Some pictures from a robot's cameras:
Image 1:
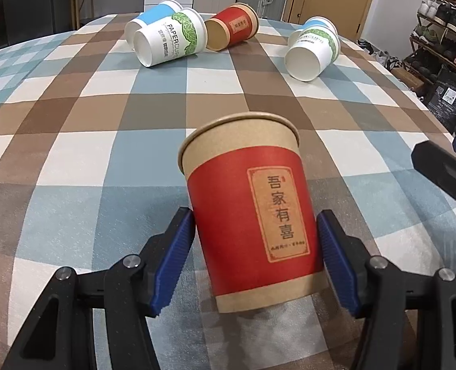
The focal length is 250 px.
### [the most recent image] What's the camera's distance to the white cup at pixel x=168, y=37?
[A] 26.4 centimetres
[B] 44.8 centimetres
A

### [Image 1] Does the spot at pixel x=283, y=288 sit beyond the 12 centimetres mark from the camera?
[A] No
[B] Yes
A

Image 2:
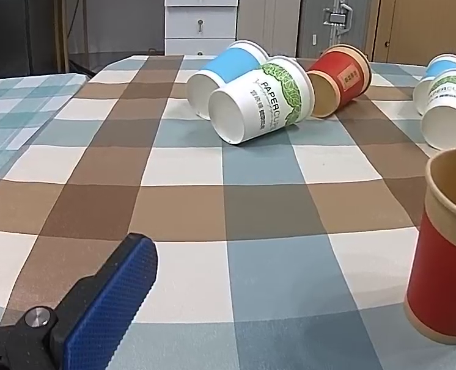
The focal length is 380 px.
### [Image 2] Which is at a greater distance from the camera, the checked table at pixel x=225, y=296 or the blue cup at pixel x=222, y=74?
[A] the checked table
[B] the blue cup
B

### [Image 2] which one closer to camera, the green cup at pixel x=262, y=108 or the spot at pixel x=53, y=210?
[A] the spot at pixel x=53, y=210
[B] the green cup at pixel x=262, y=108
A

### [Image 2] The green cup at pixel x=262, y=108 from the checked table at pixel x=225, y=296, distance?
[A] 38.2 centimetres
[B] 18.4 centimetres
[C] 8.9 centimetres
B

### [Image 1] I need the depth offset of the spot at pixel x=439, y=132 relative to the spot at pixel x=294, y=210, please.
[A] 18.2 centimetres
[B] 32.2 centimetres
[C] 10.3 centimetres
A

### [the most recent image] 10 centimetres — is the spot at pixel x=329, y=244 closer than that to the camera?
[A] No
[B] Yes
A

